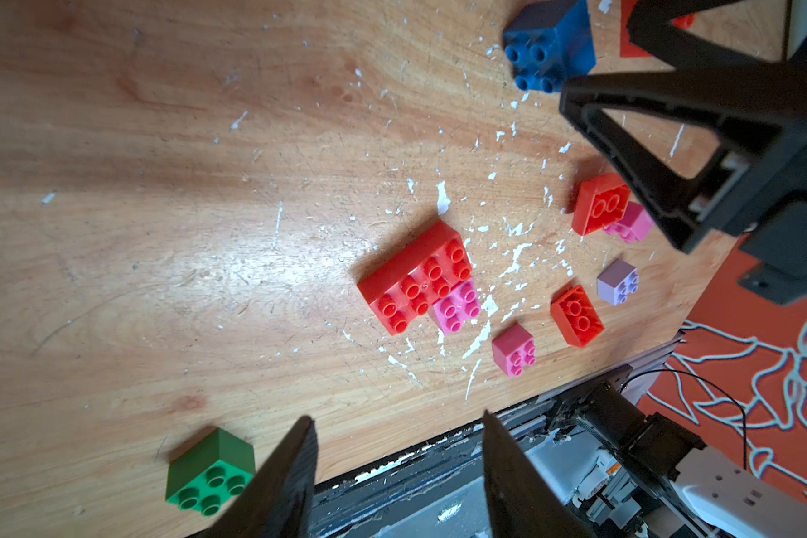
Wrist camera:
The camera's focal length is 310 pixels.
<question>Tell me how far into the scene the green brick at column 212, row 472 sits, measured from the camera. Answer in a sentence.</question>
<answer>The camera's distance to the green brick at column 212, row 472 comes out to 0.163 m.</answer>
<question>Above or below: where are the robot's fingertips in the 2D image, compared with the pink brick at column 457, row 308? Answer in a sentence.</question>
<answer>In the 2D image, the robot's fingertips are below the pink brick at column 457, row 308.</answer>
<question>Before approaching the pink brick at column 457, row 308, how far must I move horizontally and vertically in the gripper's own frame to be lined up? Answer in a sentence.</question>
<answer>Aligning the claw with the pink brick at column 457, row 308 in the end effector's frame takes 0.041 m right and 0.029 m down.</answer>
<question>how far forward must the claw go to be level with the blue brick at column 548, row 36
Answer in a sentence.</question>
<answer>The gripper's remaining advance to be level with the blue brick at column 548, row 36 is 0.101 m.</answer>
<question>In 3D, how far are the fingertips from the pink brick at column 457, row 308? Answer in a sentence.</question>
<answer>The Euclidean distance from the gripper fingertips to the pink brick at column 457, row 308 is 0.113 m.</answer>
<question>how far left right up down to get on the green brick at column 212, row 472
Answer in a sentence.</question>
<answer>The horizontal and vertical correction to target the green brick at column 212, row 472 is 0.097 m left and 0.082 m down.</answer>
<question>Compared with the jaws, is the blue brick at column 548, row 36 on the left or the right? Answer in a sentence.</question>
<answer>In the photo, the blue brick at column 548, row 36 is found to the right of the gripper.</answer>
